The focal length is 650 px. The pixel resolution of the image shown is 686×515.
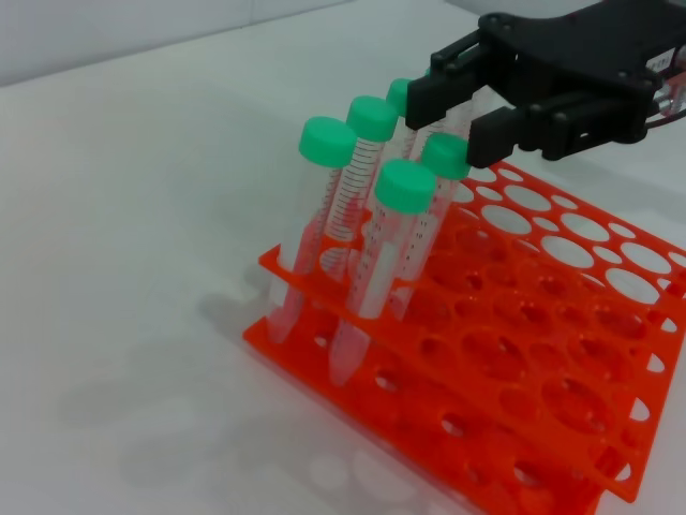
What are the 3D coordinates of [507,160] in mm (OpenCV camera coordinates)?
(142, -83, 544)

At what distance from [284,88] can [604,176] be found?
0.933ft

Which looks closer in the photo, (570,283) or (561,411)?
(561,411)

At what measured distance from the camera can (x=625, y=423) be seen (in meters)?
0.26

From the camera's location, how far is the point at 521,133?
243 millimetres

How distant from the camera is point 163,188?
1.284ft

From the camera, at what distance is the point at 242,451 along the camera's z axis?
26.4 centimetres

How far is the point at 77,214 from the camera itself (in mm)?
353

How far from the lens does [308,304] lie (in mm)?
311

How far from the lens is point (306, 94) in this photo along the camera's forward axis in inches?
21.47

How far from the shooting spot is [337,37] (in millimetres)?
679

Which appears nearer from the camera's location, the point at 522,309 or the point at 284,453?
the point at 284,453

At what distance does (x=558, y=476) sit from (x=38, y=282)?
249 millimetres

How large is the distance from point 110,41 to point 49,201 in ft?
0.62

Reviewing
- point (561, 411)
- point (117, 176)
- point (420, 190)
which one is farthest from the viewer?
point (117, 176)

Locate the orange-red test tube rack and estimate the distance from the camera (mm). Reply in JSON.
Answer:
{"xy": [536, 376], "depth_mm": 264}

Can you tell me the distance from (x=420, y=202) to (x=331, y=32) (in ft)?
1.64

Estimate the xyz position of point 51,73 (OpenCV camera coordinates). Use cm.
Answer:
(-19.8, -13.0, 45.9)
